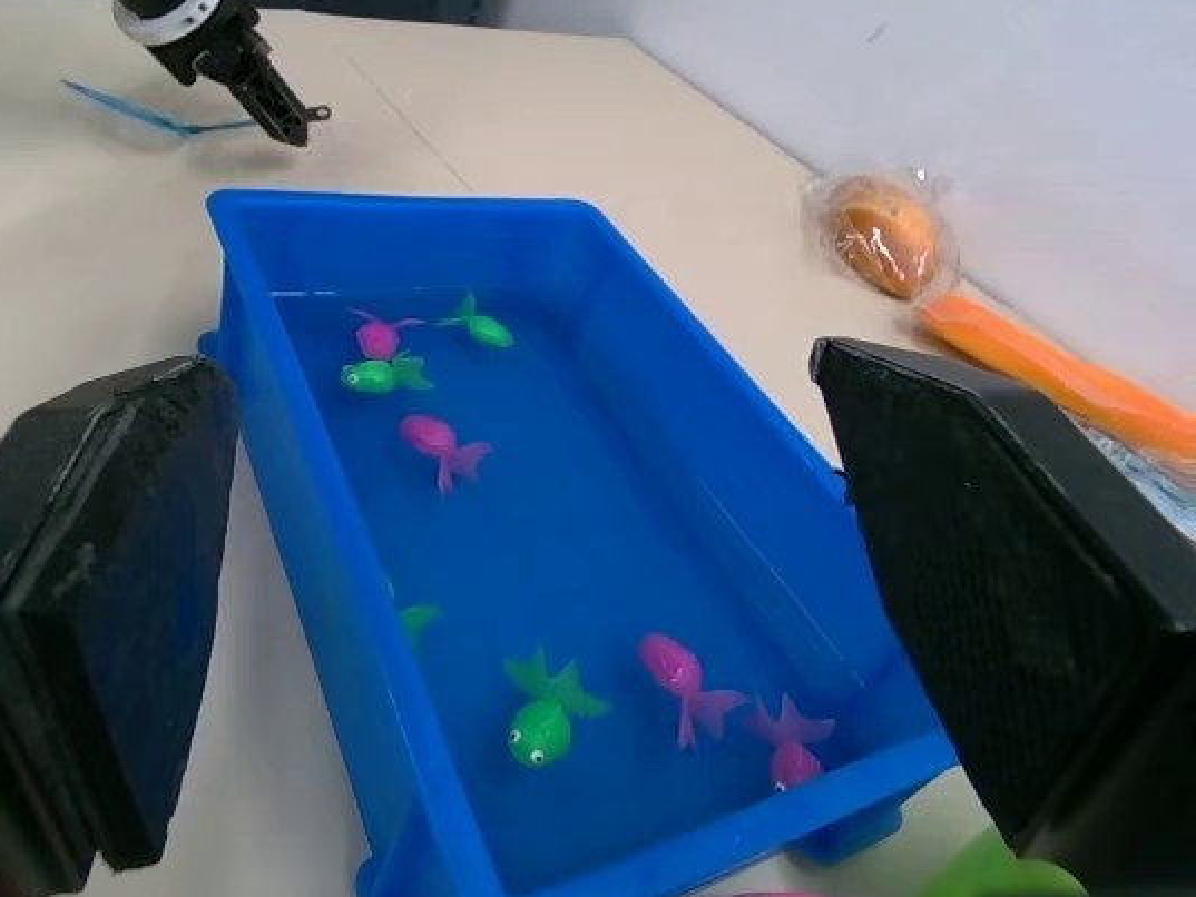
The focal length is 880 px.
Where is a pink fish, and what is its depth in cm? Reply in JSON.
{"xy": [673, 664], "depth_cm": 29.2}
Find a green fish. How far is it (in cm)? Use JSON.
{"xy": [540, 737], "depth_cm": 25.6}
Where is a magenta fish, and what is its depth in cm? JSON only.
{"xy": [377, 337], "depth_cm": 38.1}
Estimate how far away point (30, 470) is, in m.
0.066
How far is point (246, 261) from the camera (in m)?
0.304
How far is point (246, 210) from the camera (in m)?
0.332
